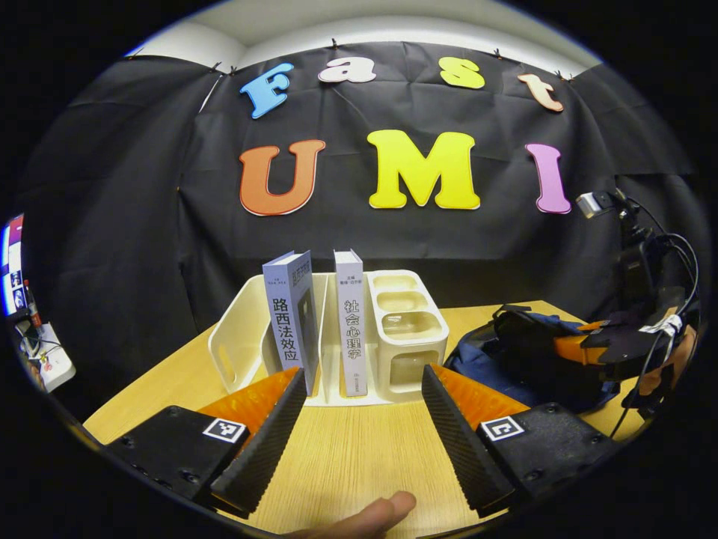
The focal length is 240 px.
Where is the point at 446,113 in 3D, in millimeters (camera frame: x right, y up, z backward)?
(286, 592, -587)

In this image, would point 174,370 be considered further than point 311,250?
No

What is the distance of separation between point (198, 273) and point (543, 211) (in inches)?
48.11

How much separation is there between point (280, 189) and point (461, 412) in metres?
0.750

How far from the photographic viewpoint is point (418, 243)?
677 mm

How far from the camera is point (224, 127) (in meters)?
0.632

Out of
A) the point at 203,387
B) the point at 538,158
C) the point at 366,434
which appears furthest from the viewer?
the point at 538,158

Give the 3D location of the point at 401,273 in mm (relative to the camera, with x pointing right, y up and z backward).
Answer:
(82, -9, -453)

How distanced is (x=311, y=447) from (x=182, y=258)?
0.810 metres

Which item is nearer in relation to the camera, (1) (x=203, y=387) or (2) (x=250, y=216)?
(1) (x=203, y=387)

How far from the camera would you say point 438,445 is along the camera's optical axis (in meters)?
0.203

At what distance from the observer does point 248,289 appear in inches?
16.07

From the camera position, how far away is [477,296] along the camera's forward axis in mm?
695

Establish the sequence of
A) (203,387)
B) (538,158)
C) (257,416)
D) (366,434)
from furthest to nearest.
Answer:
(538,158) > (203,387) > (366,434) > (257,416)

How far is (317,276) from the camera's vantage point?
1.505 ft

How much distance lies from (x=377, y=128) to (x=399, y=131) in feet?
0.230

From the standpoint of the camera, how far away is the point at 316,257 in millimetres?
698

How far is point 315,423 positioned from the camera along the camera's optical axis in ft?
0.830

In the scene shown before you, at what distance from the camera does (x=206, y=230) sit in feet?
2.253

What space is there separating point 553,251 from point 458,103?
2.196 feet

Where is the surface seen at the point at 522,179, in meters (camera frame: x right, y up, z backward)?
(0.534, 0.339, -0.589)

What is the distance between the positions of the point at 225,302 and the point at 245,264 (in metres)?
0.189
